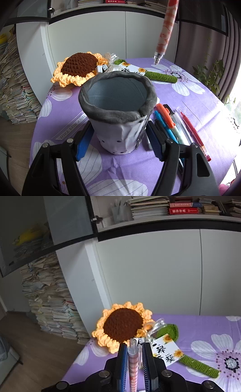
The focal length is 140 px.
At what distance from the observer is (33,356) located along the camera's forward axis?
1.195 meters

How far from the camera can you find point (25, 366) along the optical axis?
1070 mm

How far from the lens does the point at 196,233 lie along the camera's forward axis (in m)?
0.500

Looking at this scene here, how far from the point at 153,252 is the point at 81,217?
0.403 metres

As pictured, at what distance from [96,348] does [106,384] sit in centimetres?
40.6

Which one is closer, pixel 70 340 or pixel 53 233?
pixel 53 233

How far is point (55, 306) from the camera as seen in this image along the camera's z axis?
1.199 metres

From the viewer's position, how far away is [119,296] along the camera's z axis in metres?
0.826

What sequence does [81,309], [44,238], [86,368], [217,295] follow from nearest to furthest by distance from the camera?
[86,368]
[44,238]
[217,295]
[81,309]

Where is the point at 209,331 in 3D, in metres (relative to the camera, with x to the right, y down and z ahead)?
(0.295, 0.120, 0.378)

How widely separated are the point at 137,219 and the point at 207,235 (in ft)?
1.128

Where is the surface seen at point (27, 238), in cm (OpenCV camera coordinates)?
(-32.6, -20.1, 37.8)

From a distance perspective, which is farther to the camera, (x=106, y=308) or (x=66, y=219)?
(x=106, y=308)

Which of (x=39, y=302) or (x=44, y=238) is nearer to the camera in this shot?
(x=44, y=238)

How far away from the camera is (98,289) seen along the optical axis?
0.777m

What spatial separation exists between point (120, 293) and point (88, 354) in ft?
1.466

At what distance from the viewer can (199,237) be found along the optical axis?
50.4 centimetres

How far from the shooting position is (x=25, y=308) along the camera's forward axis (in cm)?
220.4

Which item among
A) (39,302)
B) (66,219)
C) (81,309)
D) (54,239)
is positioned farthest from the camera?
(39,302)

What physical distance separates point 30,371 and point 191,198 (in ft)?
6.031

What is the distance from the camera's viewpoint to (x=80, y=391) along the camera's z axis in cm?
6.2

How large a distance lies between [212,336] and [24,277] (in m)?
1.582

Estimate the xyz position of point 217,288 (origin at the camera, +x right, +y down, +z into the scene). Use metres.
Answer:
(0.475, -0.042, 0.571)
